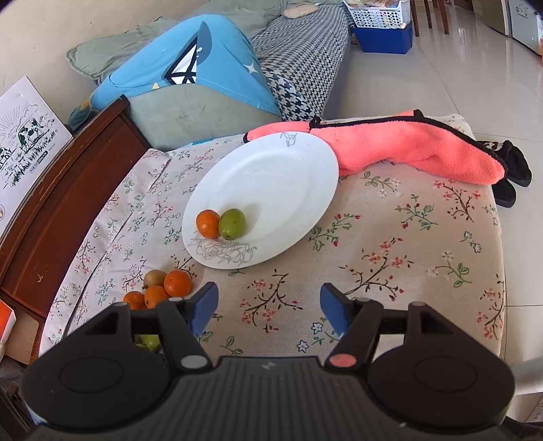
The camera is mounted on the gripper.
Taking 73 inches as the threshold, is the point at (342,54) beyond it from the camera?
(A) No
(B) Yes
A
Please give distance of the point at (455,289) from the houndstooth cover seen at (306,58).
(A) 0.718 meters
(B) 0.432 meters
A
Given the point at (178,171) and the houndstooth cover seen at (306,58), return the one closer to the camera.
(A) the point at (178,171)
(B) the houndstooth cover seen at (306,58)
A
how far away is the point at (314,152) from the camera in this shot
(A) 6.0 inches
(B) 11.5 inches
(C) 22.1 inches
B
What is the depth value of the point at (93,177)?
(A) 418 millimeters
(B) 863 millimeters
A
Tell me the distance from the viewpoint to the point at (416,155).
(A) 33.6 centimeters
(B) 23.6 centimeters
B
